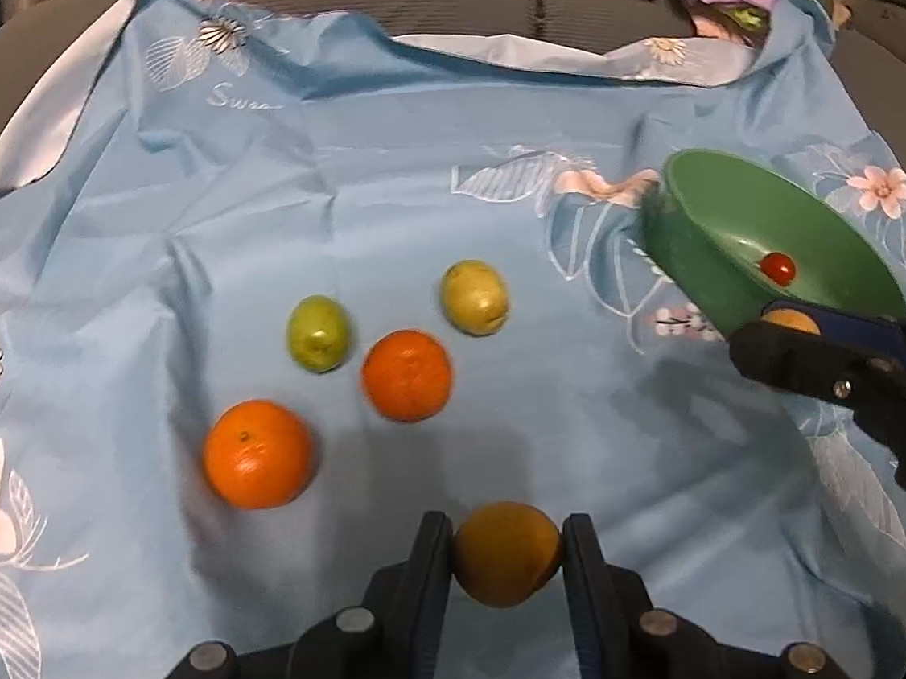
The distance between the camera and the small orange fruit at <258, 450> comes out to 16.9 centimeters.
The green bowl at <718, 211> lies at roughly 36.4 centimeters from the camera.
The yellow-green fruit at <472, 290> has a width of 3.7 centimeters.
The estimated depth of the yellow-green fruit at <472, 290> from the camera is 25.3 centimeters.
